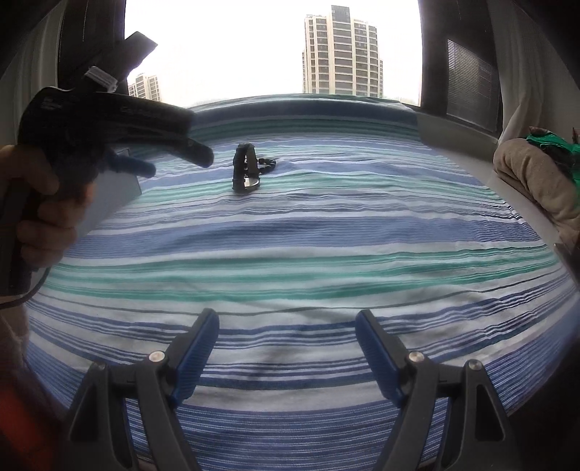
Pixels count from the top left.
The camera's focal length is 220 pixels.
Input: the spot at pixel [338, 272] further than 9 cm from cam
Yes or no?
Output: Yes.
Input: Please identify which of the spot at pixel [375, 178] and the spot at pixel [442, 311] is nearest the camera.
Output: The spot at pixel [442, 311].
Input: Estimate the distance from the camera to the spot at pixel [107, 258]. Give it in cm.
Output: 21.4 cm.
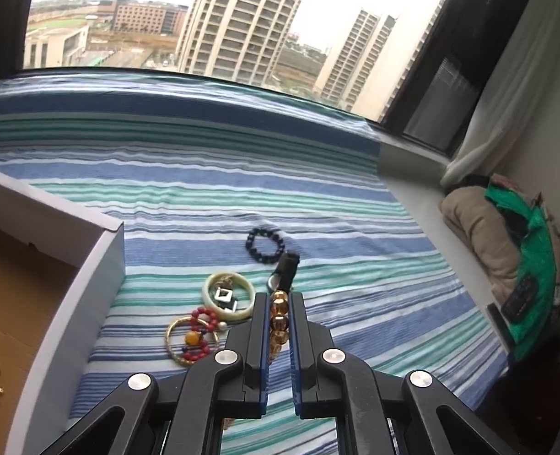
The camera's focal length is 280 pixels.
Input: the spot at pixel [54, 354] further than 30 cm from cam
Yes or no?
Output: No.
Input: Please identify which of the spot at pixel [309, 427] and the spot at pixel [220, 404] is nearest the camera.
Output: The spot at pixel [220, 404].
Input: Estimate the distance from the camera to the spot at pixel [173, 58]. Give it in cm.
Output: 60.8 cm.
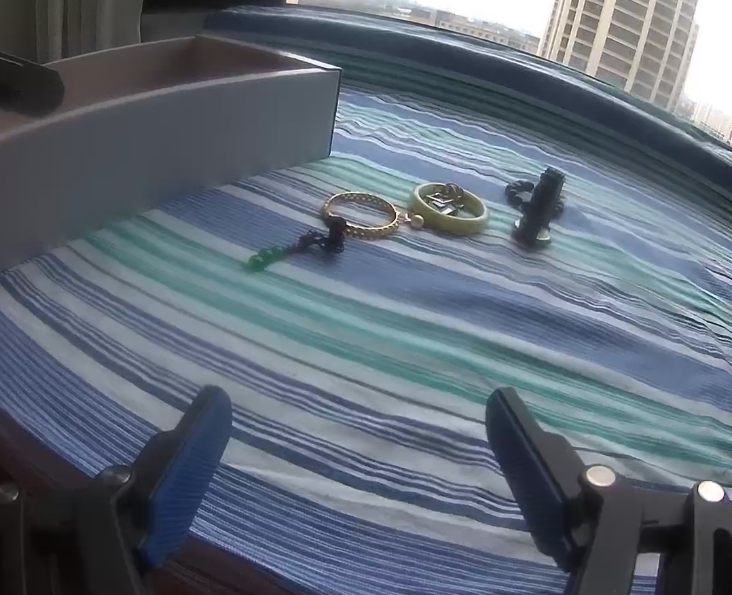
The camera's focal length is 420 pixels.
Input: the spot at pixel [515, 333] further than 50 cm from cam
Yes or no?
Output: No.
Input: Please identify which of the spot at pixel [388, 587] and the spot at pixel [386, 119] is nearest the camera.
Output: The spot at pixel [388, 587].
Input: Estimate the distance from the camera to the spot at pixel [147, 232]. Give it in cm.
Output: 28.2 cm.
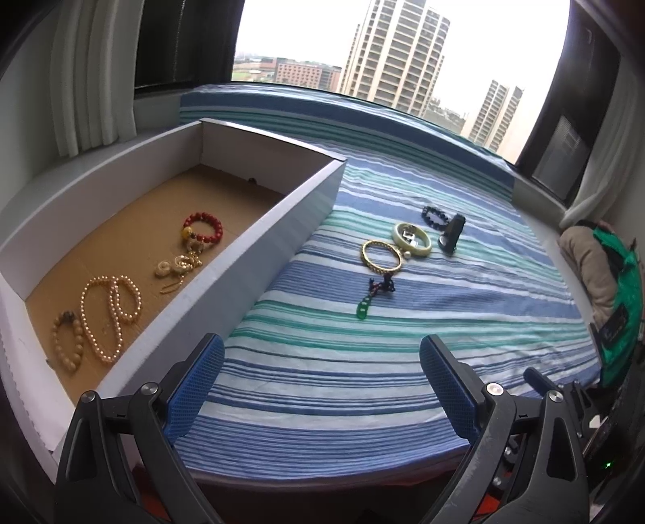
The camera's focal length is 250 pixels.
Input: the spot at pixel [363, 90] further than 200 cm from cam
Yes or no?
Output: No.
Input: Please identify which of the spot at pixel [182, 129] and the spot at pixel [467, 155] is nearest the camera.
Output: The spot at pixel [182, 129].
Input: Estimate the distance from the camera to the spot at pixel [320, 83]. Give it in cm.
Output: 66.0 cm.
